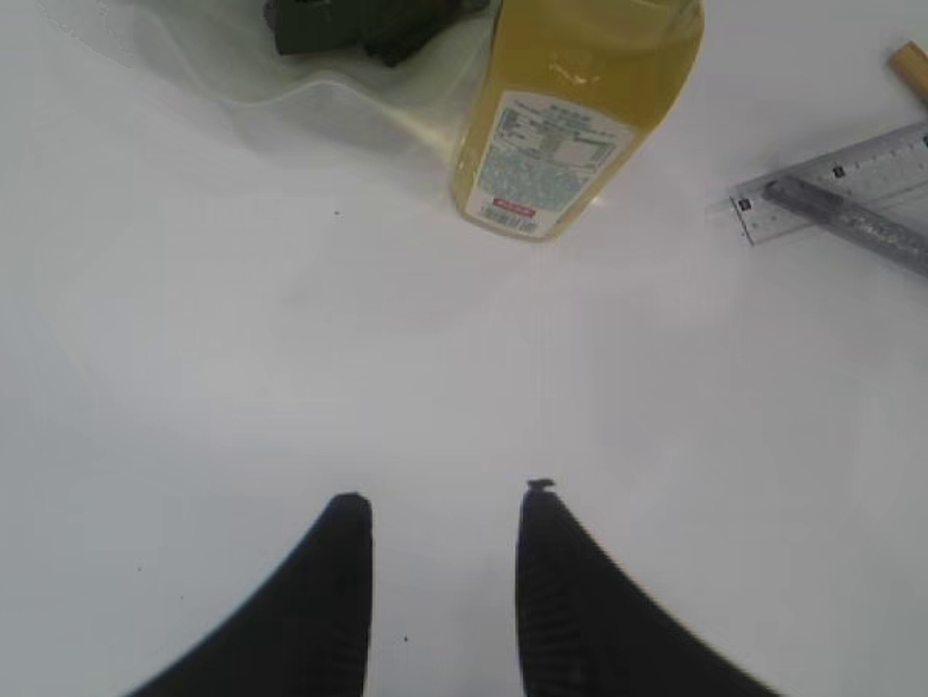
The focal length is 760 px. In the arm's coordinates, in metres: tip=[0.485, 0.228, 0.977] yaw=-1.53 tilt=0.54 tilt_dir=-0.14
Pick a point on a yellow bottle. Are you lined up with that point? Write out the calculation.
Yellow bottle: at (588, 73)
Going straight down, the gripper lands at: (388, 499)
Gap right in the image ≈ 0.049 m
Gap up in the image ≈ 0.124 m
Image right, in the arm's axes = (cos(yaw), sin(yaw)) = (cos(-1.53), sin(-1.53)) = (0.041, -0.999)
Image up, in the arm's axes = (-sin(yaw), cos(yaw)) = (0.999, 0.041)
Move = gap right × image right + gap up × image up = 0.049 × (0.041, -0.999) + 0.124 × (0.999, 0.041) = (0.126, -0.044) m
New position = tip + move = (0.485, 0.228) + (0.126, -0.044) = (0.611, 0.184) m
Length of the move = √(0.126² + (-0.044)²) = 0.133 m
Lined up (within 0.02 m)? 0.133 ≥ 0.02, so no
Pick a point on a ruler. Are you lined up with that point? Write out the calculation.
Ruler: at (882, 171)
Going straight down, the gripper lands at: (388, 499)
Gap right in the image ≈ 0.237 m
Gap up in the image ≈ 0.156 m
Image right, in the arm's axes = (cos(yaw), sin(yaw)) = (cos(-1.53), sin(-1.53)) = (0.041, -0.999)
Image up, in the arm's axes = (-sin(yaw), cos(yaw)) = (0.999, 0.041)
Move = gap right × image right + gap up × image up = 0.237 × (0.041, -0.999) + 0.156 × (0.999, 0.041) = (0.166, -0.230) m
New position = tip + move = (0.485, 0.228) + (0.166, -0.230) = (0.651, -0.002) m
Length of the move = √(0.166² + (-0.230)²) = 0.284 m
Lined up (within 0.02 m)? 0.284 ≥ 0.02, so no
